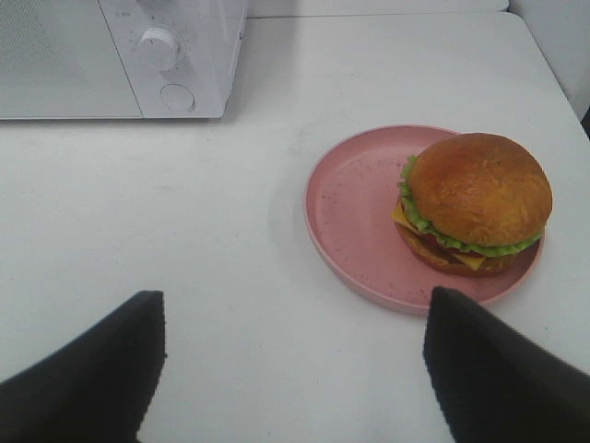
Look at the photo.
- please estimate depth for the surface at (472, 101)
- 54.6 centimeters
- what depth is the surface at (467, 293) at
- 38.2 centimeters
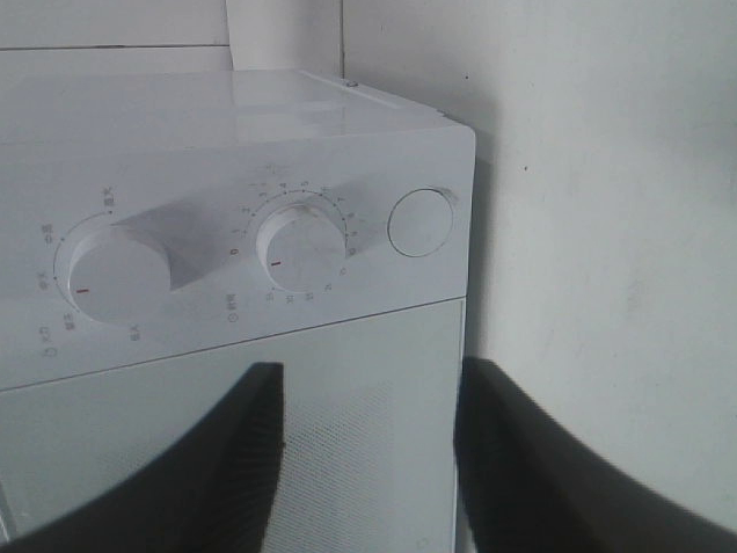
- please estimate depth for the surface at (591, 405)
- 25.8 centimeters
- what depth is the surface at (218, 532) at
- 7.4 centimeters
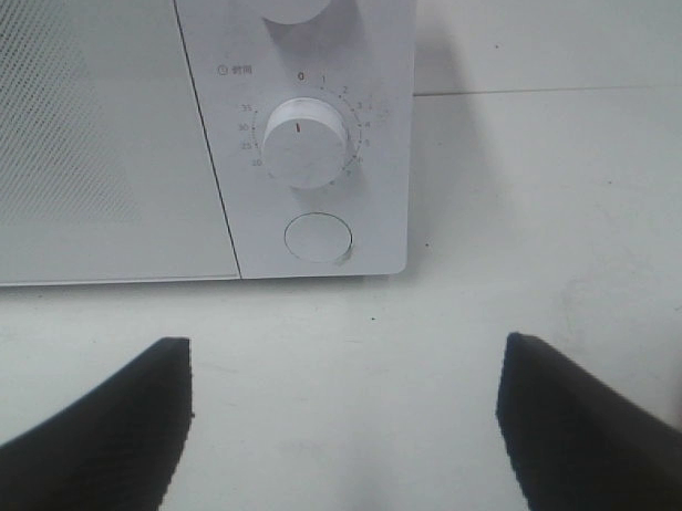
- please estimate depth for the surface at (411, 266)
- 33.7 centimeters
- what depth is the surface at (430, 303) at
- 31.4 centimeters
